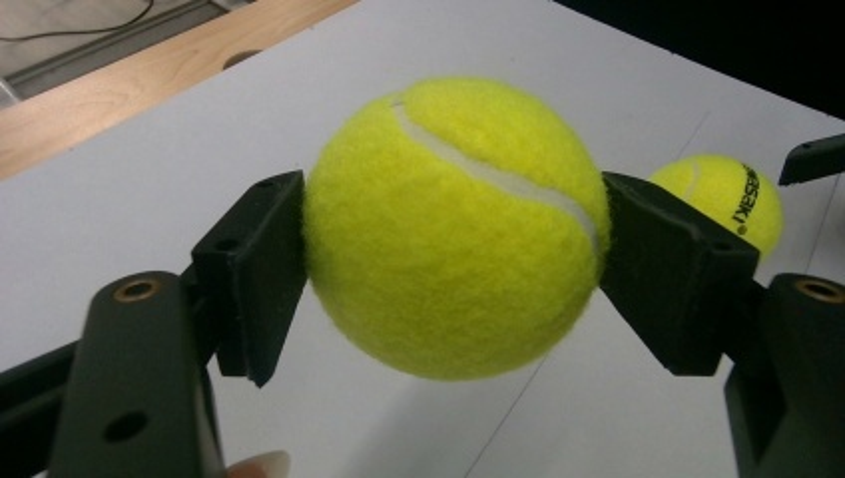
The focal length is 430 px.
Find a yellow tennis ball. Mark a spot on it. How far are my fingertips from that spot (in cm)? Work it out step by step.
Where the fingertips would meet: pixel (441, 220), depth ≈ 10.8 cm
Yellow tennis ball: pixel (453, 224), depth ≈ 6.4 cm
Ahead = object depth − fingertip depth = 6.4 − 10.8 = -4.4 cm
Right of the fingertips ≈ 0.0 cm
Down from the fingertips ≈ 0.2 cm
Distance = √(ahead² + right² + down²) = √((-4.4)² + 0.0² + 0.2²) = 4.4 cm
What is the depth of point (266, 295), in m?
0.08
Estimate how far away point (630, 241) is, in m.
0.09
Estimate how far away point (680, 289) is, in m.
0.08
